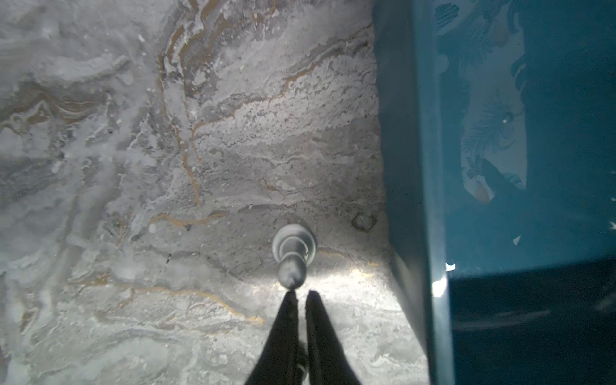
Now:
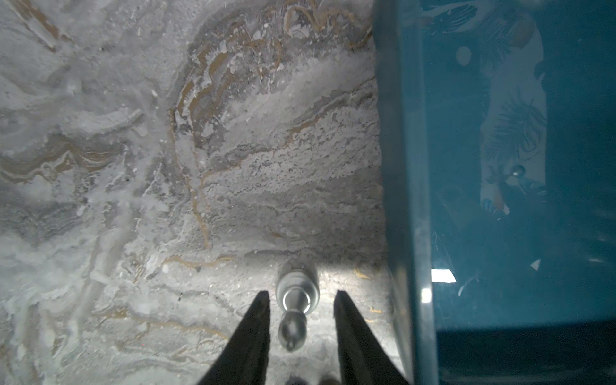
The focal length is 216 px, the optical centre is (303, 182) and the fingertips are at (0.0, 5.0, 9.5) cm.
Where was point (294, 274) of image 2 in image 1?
[290, 228]
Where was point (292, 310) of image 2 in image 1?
[290, 253]
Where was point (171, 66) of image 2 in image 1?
[160, 10]
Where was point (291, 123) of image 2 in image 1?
[287, 71]
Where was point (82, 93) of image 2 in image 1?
[59, 37]
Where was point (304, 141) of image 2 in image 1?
[301, 90]
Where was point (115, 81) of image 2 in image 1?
[98, 25]
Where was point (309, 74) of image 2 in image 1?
[305, 21]
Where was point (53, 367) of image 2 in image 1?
[22, 345]
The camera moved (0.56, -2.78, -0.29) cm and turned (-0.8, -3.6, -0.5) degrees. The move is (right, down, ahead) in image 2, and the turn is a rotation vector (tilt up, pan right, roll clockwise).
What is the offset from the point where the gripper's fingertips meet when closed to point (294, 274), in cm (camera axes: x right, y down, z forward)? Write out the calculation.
Match in image 1: (290, 228)
Lens distortion: small
Corrected for the turn = (290, 228) rotated by (0.8, 3.6, 0.5) degrees = (303, 225)
Disparity in y = 225 - 274 = -49 px
Pixels from centre = 225 - 182 = 43 px
Depth = (focal length * move down - pixels from centre * move ahead) / disparity = (216 * (-2.78) - 43 * (-0.29)) / (-49) = (-600.48 - (-12.47)) / (-49) = -588.01 / (-49) = 12.0 cm
Right of the camera: about -0.5 cm
Down from the camera: about 4.8 cm
From the fingertips = (right, down, depth) - fingertips = (-0.5, 4.8, 12.0) - (0.0, 5.0, 9.5) = (-0.5, -0.2, 2.5) cm
Is that point where the fingertips would close? no
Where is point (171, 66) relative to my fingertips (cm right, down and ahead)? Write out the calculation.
Match in image 1: (160, 10)
Lens distortion: small
Corrected for the turn = (160, 10) rotated by (0.8, 3.6, 0.5) degrees = (179, 11)
Disparity in y = 11 - 66 = -55 px
Pixels from centre = 11 - 182 = -171 px
Depth = (focal length * move down - pixels from centre * move ahead) / disparity = (216 * (-2.78) - (-171) * (-0.29)) / (-55) = (-600.48 - 49.59) / (-55) = -650.07 / (-55) = 11.8 cm
Right of the camera: about -7.3 cm
Down from the camera: about -5.9 cm
From the fingertips = (right, down, depth) - fingertips = (-7.3, -5.9, 11.8) - (0.0, 5.0, 9.5) = (-7.3, -10.9, 2.3) cm
Is that point where the fingertips would close? no
